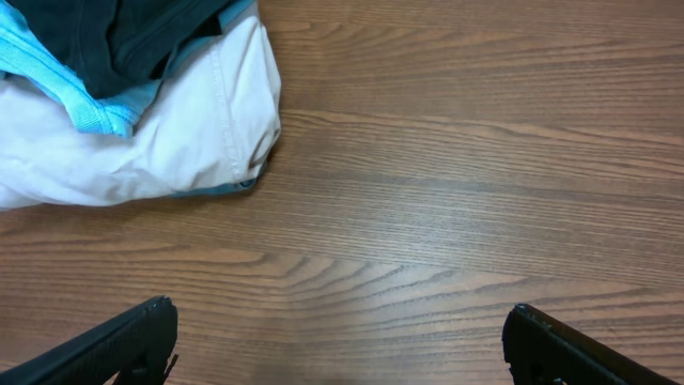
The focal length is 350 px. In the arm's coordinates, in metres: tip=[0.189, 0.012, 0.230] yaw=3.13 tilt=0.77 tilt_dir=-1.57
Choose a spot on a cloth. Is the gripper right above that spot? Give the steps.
Cloth: pixel (198, 148)
Going straight down, the gripper lands at: (345, 309)
Offset right in the picture ≈ -0.123 m
Offset up in the picture ≈ 0.128 m
Picture right, in the arm's axes = (cos(yaw), sin(yaw)) = (cos(3.13), sin(3.13)) = (-1.000, 0.012)
Picture up, in the arm's axes = (-sin(yaw), cos(yaw)) = (-0.012, -1.000)
Move = offset right * picture right + offset up * picture up = -0.123 * (-1.000, 0.012) + 0.128 * (-0.012, -1.000) = (0.121, -0.129) m
Target = tip + move = (0.189, 0.012) + (0.121, -0.129) = (0.310, -0.117) m
Length of the move = sqrt(0.121^2 + (-0.129)^2) = 0.177 m
Lined up (within 0.02 m)? 0.177 >= 0.02, so no
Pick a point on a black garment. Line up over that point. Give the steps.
Black garment: pixel (112, 37)
Going straight down, the gripper lands at: (345, 309)
Offset right in the picture ≈ -0.160 m
Offset up in the picture ≈ 0.176 m
Picture right, in the arm's axes = (cos(yaw), sin(yaw)) = (cos(3.13), sin(3.13)) = (-1.000, 0.012)
Picture up, in the arm's axes = (-sin(yaw), cos(yaw)) = (-0.012, -1.000)
Move = offset right * picture right + offset up * picture up = -0.160 * (-1.000, 0.012) + 0.176 * (-0.012, -1.000) = (0.158, -0.178) m
Target = tip + move = (0.189, 0.012) + (0.158, -0.178) = (0.347, -0.166) m
Length of the move = sqrt(0.158^2 + (-0.178)^2) = 0.238 m
Lined up before moving (within 0.02 m)? 0.238 >= 0.02, so no
